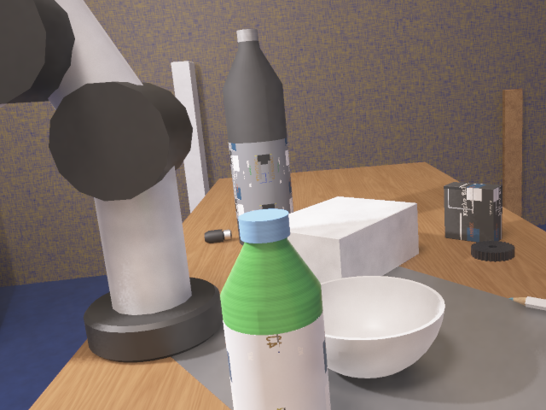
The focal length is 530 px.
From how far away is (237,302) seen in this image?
12.00 inches

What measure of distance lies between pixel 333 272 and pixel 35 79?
0.333 metres

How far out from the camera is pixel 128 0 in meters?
2.668

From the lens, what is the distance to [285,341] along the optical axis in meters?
0.302

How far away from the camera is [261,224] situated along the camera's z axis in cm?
30.3

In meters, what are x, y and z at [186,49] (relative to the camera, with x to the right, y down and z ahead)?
(-0.438, -0.790, 2.731)

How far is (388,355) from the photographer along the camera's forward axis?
375mm

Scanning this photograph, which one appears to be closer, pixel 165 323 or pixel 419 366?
pixel 419 366

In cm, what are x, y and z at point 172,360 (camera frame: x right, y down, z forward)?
(-8.9, 13.7, 47.9)

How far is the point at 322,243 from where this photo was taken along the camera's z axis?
568 millimetres

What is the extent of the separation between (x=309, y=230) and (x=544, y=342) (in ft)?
0.861

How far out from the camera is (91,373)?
0.470 m

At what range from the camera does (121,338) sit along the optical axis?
1.551 ft

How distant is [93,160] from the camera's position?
1.476ft

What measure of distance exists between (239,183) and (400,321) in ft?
1.247

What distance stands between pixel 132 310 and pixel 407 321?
0.815 ft

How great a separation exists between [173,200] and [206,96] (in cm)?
236.8

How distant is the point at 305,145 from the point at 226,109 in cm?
212.4

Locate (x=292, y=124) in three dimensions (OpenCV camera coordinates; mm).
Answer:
(104, -431, 2843)
